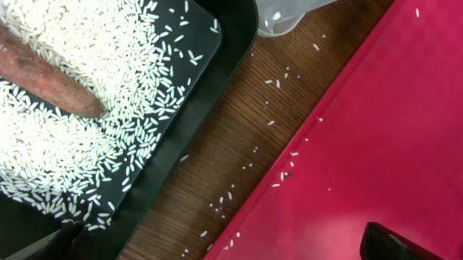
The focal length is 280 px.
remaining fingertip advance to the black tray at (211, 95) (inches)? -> Approximately 3.6 in.
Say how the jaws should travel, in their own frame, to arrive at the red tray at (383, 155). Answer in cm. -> It's 13.5 cm right, 4.8 cm down and 14.0 cm forward.
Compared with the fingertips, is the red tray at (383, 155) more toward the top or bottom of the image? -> The red tray at (383, 155) is nearer the top of the image than the fingertips.
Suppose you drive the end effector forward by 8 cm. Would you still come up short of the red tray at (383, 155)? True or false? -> true
